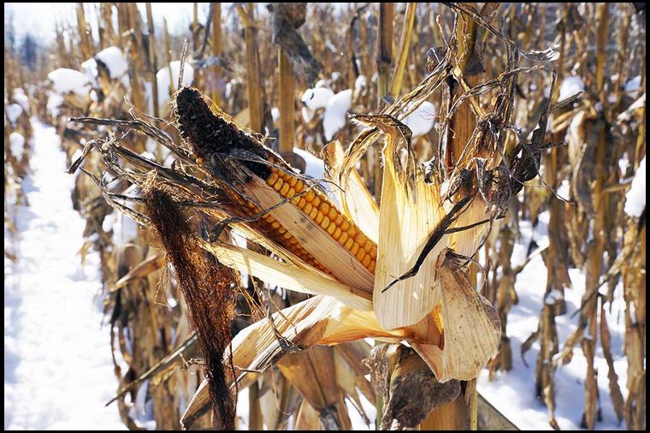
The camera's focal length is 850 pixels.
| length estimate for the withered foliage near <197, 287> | 173 mm |
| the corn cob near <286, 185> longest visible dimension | 177 mm |
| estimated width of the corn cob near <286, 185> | 45 mm |
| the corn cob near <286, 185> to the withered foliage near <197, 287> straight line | 93 mm |
